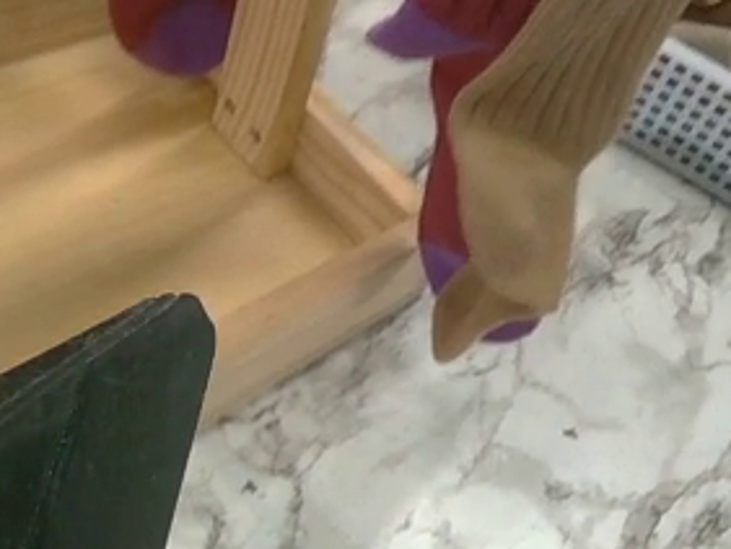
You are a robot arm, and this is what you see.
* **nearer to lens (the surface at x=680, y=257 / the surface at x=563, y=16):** surface at x=563, y=16
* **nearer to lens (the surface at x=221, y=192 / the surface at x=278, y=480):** surface at x=278, y=480
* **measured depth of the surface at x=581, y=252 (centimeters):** 56.1
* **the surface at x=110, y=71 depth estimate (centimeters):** 55.5
